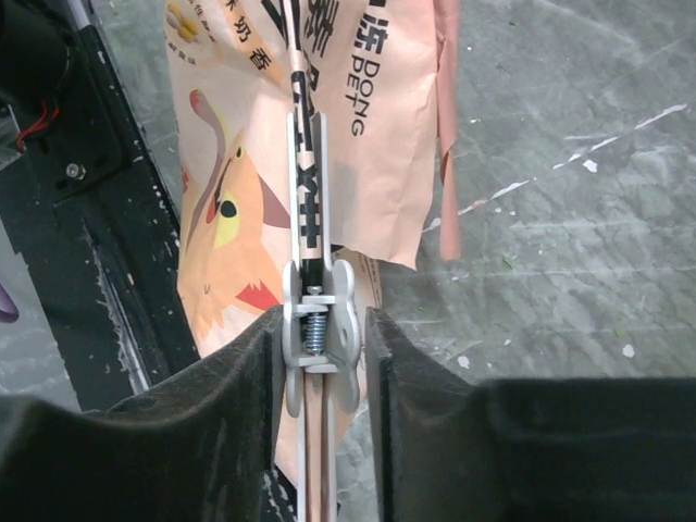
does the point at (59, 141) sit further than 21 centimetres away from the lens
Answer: yes
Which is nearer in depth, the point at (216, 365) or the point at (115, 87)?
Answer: point at (216, 365)
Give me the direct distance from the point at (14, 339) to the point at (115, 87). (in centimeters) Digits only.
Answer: 20.2
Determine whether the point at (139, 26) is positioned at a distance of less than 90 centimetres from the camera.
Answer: yes
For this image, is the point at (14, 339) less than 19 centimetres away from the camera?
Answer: no
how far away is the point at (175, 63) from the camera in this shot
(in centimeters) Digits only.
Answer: 20.6
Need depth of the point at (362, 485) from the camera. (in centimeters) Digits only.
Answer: 30.0
